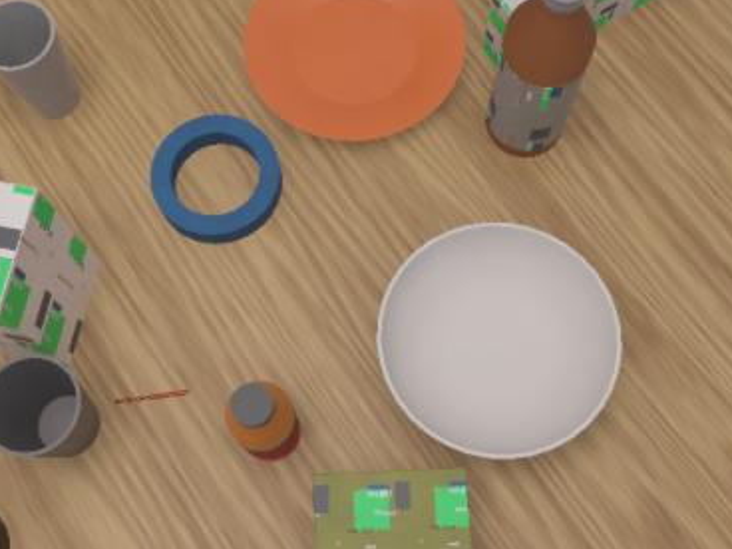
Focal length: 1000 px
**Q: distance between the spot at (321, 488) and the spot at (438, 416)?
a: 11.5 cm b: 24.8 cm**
a

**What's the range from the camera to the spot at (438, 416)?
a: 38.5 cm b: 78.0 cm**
b

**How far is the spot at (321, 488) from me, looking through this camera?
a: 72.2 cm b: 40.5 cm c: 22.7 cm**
a

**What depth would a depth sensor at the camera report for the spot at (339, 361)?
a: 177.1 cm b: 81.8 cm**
b

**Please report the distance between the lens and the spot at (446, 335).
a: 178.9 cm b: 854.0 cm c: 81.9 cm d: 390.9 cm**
c

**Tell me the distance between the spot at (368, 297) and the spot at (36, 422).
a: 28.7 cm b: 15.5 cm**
a

